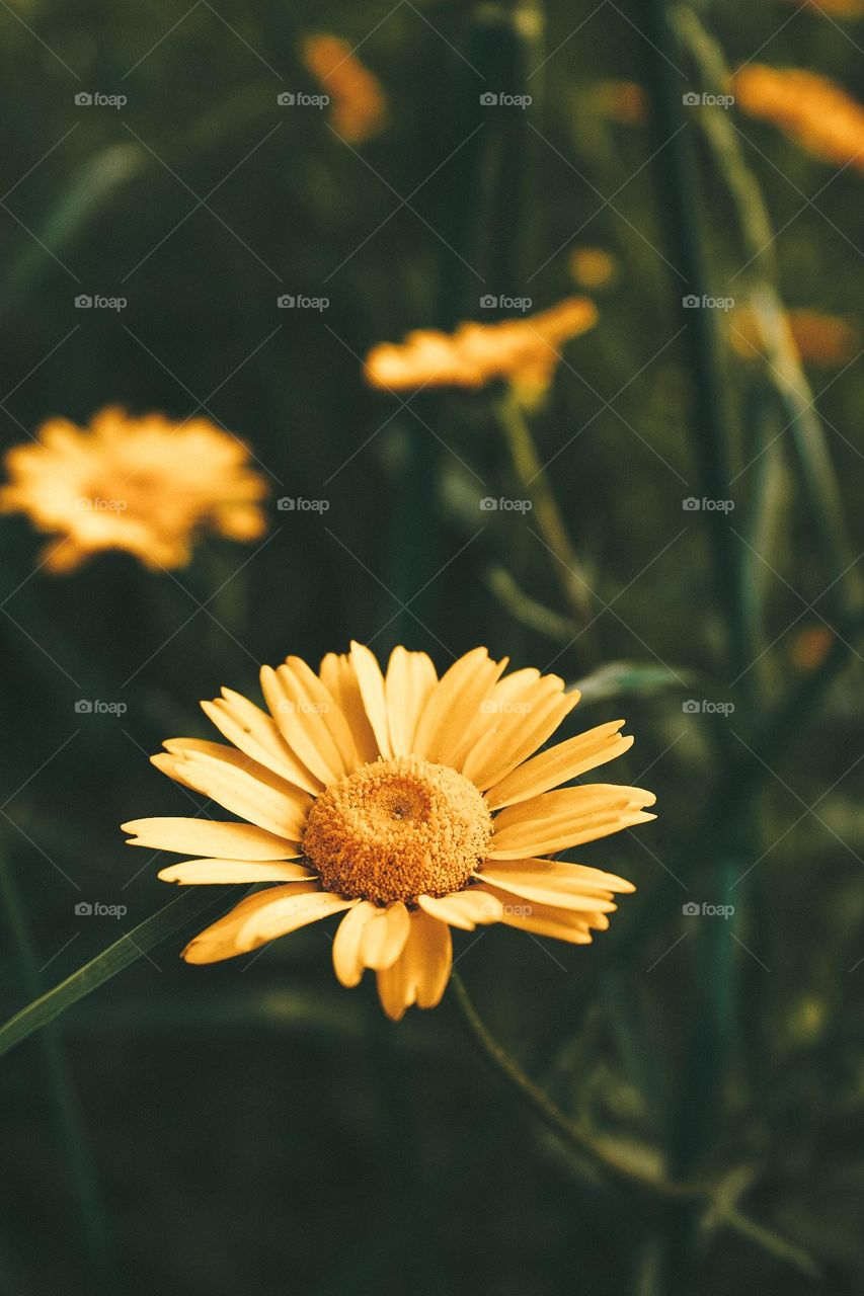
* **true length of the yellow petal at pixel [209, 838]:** 17 mm.
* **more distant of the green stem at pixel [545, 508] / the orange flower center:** The green stem.
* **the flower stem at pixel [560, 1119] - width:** 2 mm.
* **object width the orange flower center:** 19 mm.
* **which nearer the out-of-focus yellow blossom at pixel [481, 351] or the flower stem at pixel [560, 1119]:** The flower stem.
